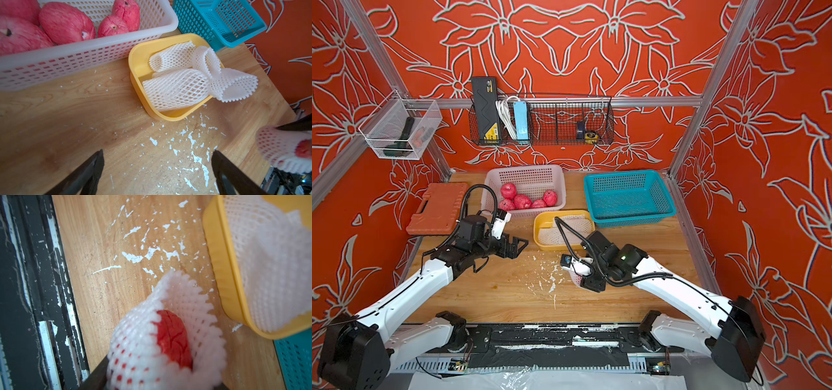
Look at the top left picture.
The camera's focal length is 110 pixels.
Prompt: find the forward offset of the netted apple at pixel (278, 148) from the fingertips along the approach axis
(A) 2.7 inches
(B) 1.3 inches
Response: (A) 2.7 inches

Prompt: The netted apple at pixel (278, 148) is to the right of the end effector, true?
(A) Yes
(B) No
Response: (A) Yes

